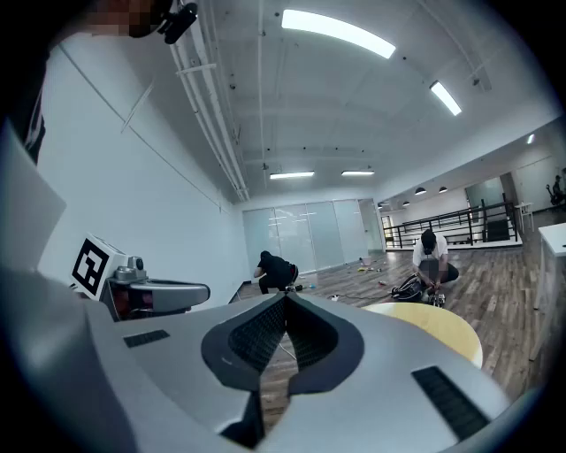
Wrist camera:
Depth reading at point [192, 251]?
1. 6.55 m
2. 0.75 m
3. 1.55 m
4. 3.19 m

3

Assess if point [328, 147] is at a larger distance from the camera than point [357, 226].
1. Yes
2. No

2

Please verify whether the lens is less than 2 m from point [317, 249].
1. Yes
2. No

2

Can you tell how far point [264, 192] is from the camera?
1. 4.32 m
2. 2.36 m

1

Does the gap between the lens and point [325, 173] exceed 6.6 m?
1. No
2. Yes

1

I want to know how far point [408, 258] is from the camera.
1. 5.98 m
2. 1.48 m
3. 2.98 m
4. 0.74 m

3

